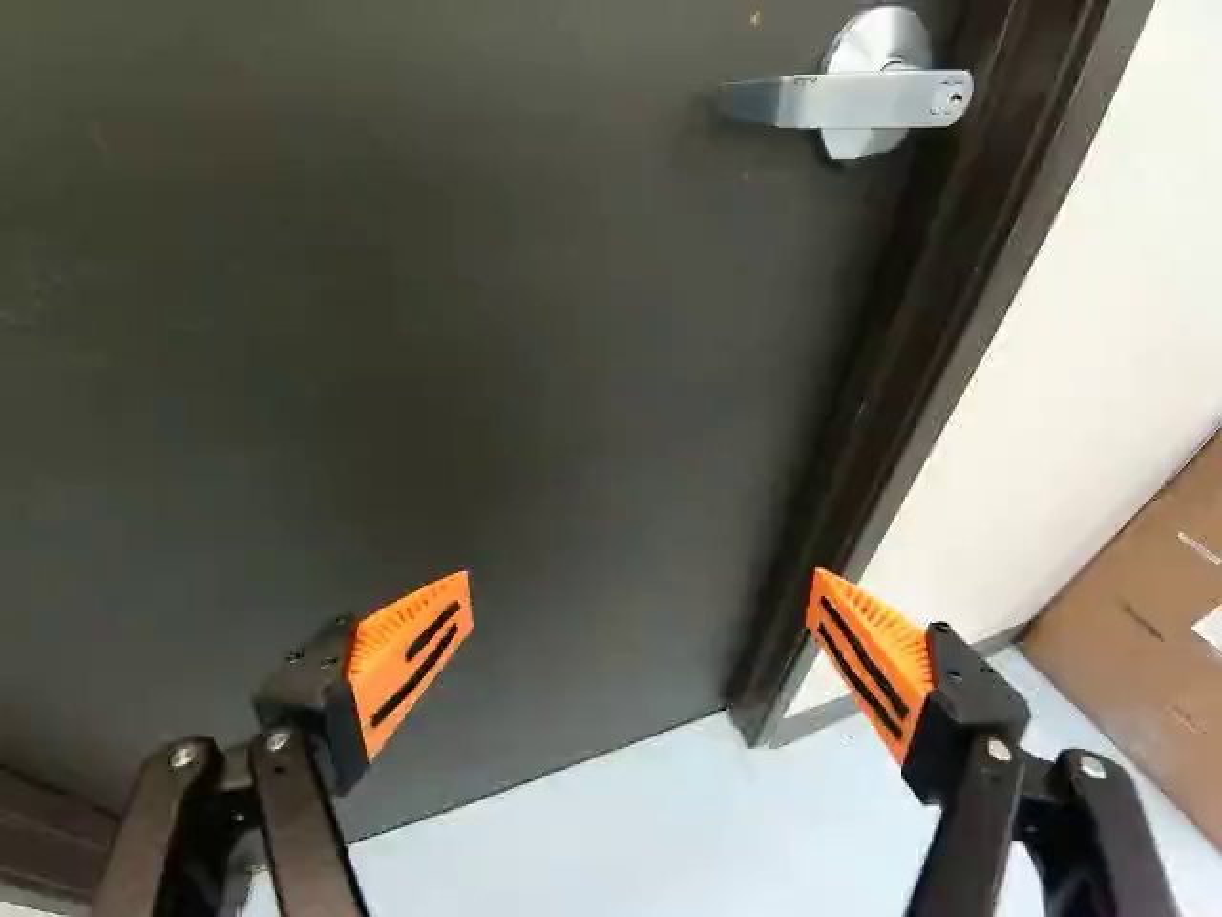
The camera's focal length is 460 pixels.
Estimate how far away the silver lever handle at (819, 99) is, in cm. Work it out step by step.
Real span ≈ 13.9 cm
Endpoints: (720, 101), (970, 97)
Span in pixels = √((970 - 720)² + (101 - 97)²) = 250 px
Depth = focal length · real span / span in pixels = 460 · 13.9 / 250 = 25.6 cm
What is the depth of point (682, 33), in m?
0.25
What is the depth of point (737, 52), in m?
0.26
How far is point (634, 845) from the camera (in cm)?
71.3
